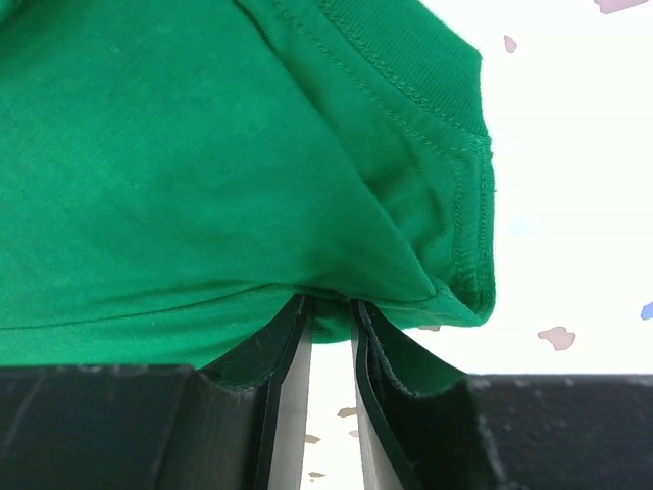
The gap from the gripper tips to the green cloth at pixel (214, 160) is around 6 centimeters.
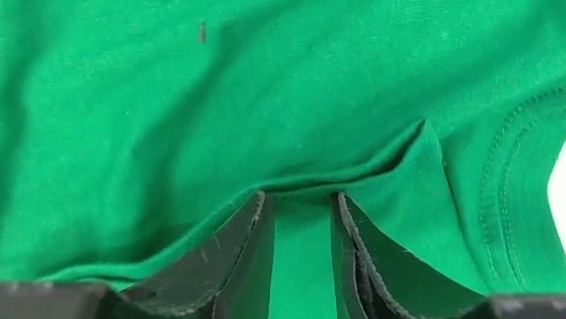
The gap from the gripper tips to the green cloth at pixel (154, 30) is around 7 centimeters.
